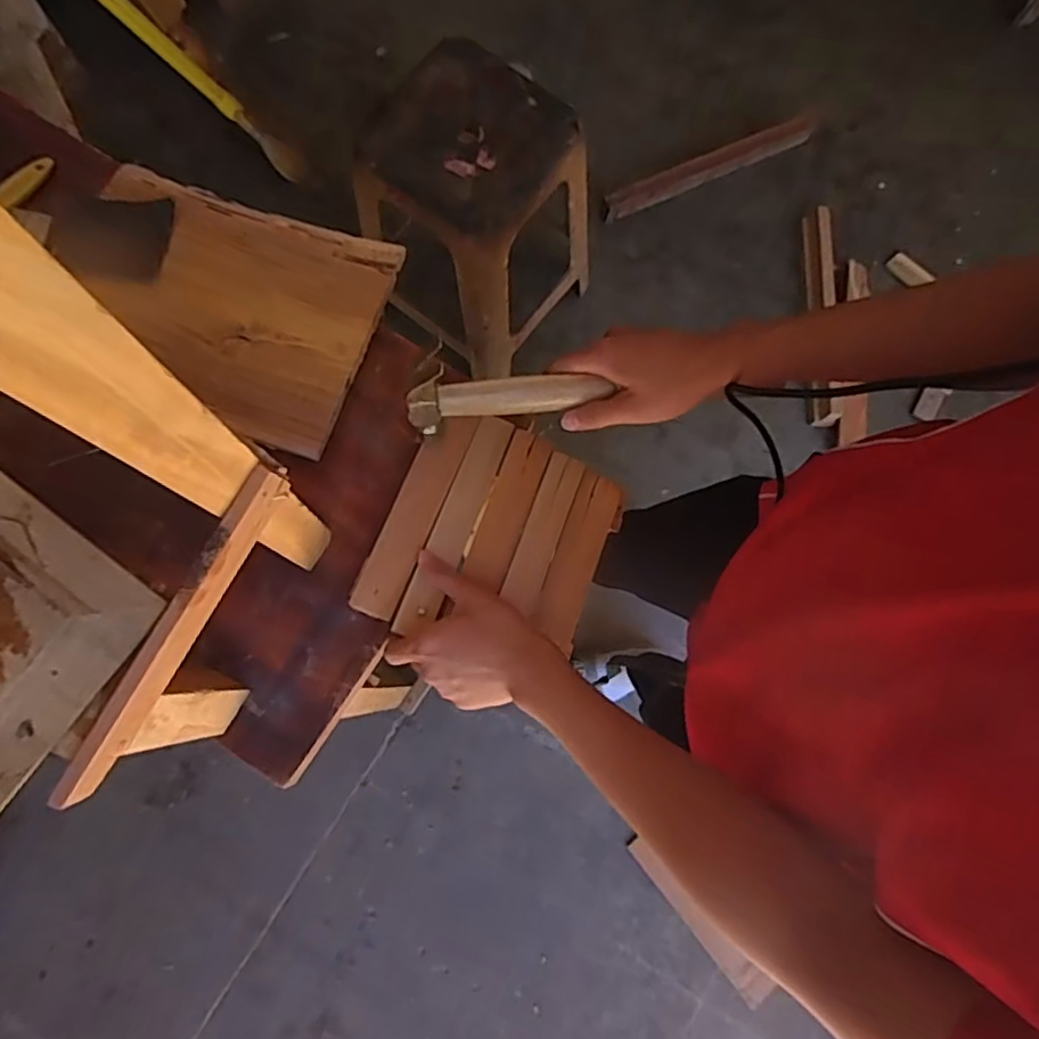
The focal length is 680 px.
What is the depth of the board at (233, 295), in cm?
65.4
